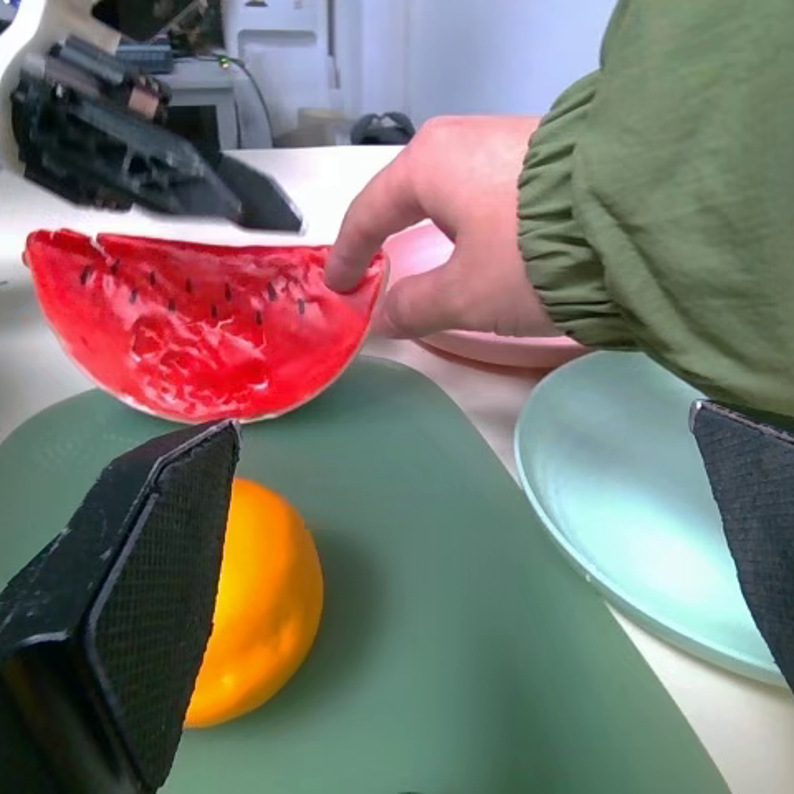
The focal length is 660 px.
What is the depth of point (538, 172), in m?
0.17
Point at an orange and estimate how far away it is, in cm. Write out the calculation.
Location: (268, 599)
Edges: (243, 713), (286, 502)
Size in the image = √((286 − 243)² + (713 − 502)²) = 215 px
Physical size ≈ 5.6 cm
Distance = focal length × physical size ÷ size in the image = 660 × 5.6 ÷ 215 = 17.2 cm
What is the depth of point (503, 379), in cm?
35.8
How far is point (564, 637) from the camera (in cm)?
22.1
